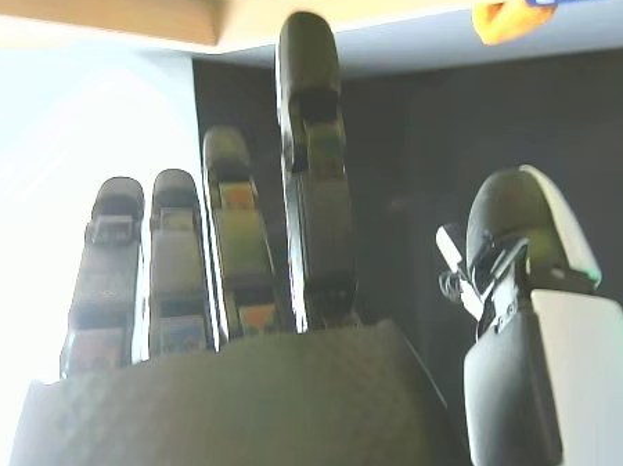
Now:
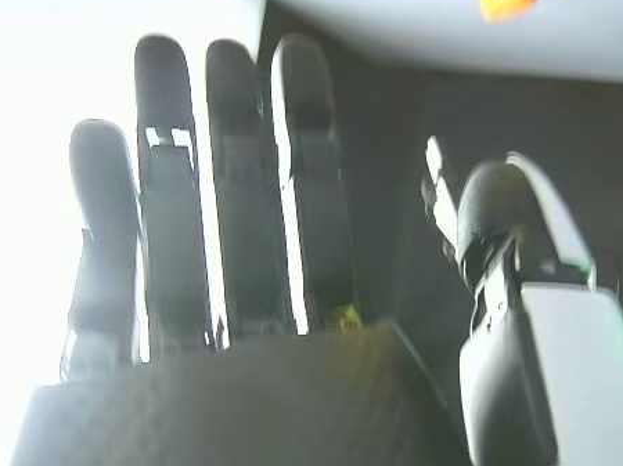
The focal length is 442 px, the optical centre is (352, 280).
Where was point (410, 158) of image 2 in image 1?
[408, 179]
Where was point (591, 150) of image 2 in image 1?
[620, 124]
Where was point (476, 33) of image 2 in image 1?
[464, 38]
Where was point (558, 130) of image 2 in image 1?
[576, 110]
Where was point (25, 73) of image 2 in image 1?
out of view
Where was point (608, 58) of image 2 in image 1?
out of view
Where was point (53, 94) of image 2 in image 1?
out of view
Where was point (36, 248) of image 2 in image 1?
out of view
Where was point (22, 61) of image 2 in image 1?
out of view
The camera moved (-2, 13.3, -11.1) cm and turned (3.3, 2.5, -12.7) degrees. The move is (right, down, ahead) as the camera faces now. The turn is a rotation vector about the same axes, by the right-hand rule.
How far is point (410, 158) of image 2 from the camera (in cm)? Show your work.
Match in image 1: (408, 179)
Lens distortion: small
Corrected for the turn = (408, 179) rotated by (-3.3, -2.5, 12.7) degrees = (406, 218)
Parallax in y = 218 - 158 = 60 px
Pixels from centre = 218 - 280 = -62 px
Depth = (focal length * move down - pixels from centre * move ahead) / parallax = (442 * 13.3 - (-62) * (-11.1)) / 60 = (5878.6 - 688.2) / 60 = 5190.4 / 60 = 86.5 cm
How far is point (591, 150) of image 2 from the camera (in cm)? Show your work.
Match in image 1: (620, 124)
Lens distortion: too large to triangulate
Depth by eye: about 79.4 cm
